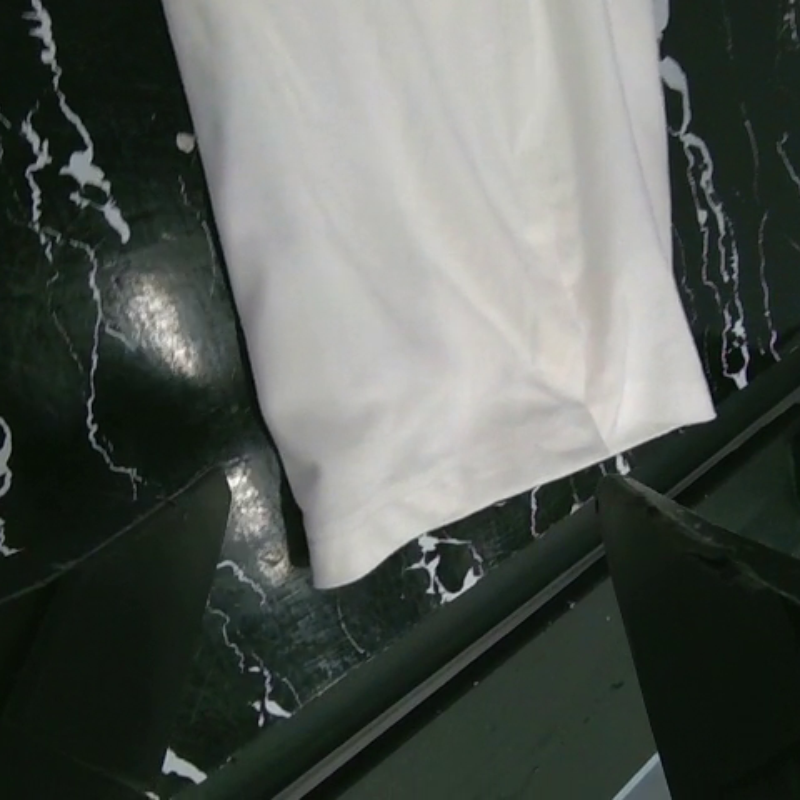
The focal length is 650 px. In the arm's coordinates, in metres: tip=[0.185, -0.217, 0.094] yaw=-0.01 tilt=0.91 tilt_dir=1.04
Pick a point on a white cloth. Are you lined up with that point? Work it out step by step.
White cloth: at (439, 170)
Spot straight below the gripper: (284, 441)
Error right in the picture ≈ 0.060 m
Error up in the picture ≈ 0.096 m
Picture right, in the arm's axes = (cos(yaw), sin(yaw)) = (cos(-0.01), sin(-0.01)) = (1.000, -0.010)
Picture up, in the arm's axes = (-sin(yaw), cos(yaw)) = (0.010, 1.000)
Move = error right · picture right + error up · picture up = 0.060 · (1.000, -0.010) + 0.096 · (0.010, 1.000) = (0.061, 0.095) m
New position = tip + move = (0.185, -0.217) + (0.061, 0.095) = (0.246, -0.122) m
Length of the move = √(0.061² + 0.095²) = 0.113 m
Lined up (within 0.02 m)? 0.113 ≥ 0.02, so no
